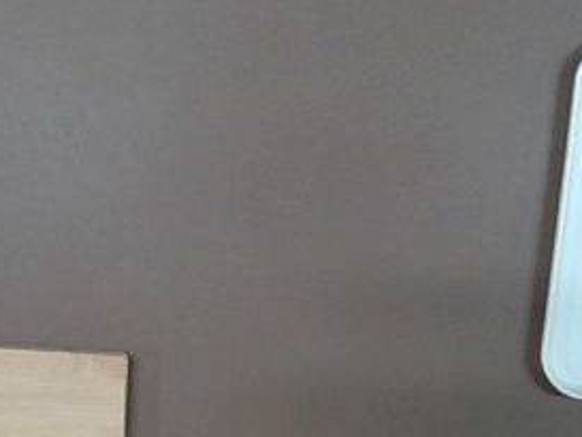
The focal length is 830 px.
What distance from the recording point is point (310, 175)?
0.613 meters

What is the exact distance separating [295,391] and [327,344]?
0.043 meters

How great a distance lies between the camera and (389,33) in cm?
61.7

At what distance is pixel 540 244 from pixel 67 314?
0.354m

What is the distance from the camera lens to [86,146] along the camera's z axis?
0.598m

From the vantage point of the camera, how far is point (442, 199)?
0.623 m

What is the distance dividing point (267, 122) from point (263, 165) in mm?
31

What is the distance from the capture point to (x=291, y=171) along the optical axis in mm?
612

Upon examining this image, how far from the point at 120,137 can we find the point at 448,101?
24.1 centimetres

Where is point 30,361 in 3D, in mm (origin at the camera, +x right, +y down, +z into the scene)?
(-191, 105, 586)

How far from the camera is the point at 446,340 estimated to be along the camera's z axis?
625 millimetres

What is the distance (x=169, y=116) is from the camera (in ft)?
1.978

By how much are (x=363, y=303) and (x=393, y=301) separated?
2.2 centimetres

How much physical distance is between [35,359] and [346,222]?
0.250 metres

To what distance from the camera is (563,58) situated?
62.9 centimetres

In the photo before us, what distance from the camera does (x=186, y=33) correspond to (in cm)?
60.3

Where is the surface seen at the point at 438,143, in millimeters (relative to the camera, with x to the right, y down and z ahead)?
(106, -53, 622)

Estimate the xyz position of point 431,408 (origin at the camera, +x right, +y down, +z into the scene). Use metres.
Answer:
(0.105, 0.143, 0.625)
